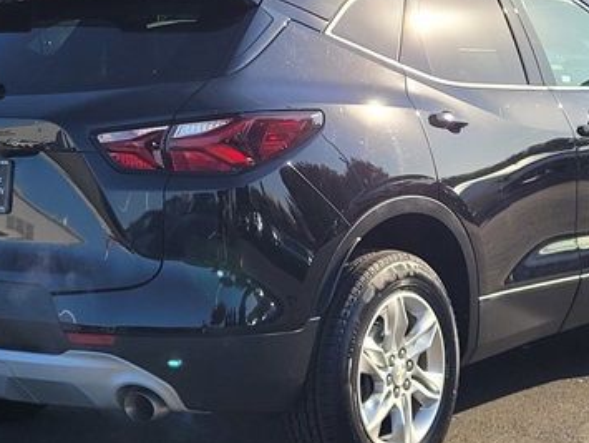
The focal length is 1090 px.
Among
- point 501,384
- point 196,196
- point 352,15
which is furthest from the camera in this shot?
point 501,384

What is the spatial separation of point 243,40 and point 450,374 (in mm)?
1435

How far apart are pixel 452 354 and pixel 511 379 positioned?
4.18 feet

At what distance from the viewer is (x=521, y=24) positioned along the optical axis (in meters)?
4.75

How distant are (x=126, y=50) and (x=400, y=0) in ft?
3.87

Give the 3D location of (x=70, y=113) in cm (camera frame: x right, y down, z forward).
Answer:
(-70, -34, 342)

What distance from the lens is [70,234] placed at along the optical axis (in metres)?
3.38

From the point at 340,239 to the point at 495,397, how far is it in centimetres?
170

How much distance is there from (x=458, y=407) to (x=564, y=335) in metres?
1.43

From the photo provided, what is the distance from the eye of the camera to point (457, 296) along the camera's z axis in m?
4.18

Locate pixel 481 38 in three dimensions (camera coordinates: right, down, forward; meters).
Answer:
(0.77, -0.75, 4.50)

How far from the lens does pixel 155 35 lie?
11.9ft

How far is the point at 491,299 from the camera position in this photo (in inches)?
165

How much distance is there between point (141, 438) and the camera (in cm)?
446

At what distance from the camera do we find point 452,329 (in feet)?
13.1

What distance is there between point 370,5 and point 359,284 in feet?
3.67

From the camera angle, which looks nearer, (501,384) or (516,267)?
(516,267)

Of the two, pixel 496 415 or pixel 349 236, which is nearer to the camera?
pixel 349 236

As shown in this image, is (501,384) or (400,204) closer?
(400,204)

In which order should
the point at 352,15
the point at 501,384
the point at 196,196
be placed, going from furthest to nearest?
the point at 501,384 > the point at 352,15 > the point at 196,196

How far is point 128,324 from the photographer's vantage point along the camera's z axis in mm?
3293

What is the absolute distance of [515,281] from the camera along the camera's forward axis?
4.30 m

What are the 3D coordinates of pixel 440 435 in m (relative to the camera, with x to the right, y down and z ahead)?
(0.53, 0.78, 3.99)
